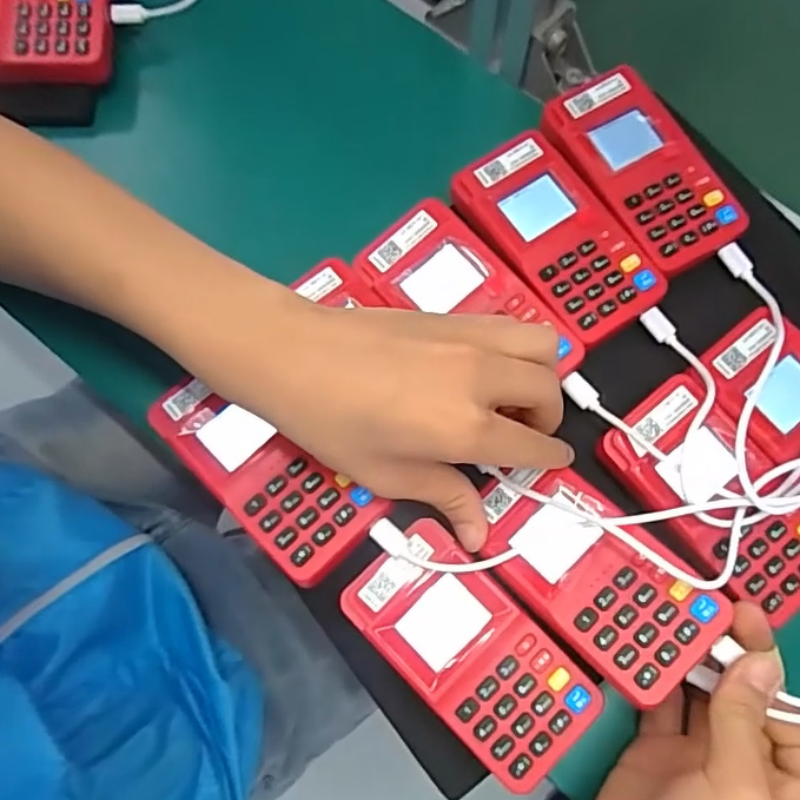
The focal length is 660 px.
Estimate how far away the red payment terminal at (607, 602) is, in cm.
29.7
